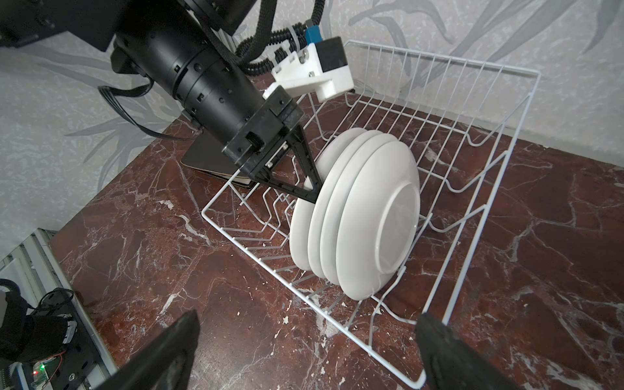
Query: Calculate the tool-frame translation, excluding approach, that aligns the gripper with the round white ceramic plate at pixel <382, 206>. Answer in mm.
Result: right 90; down 32
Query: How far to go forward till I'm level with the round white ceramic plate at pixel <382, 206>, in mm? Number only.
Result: 151
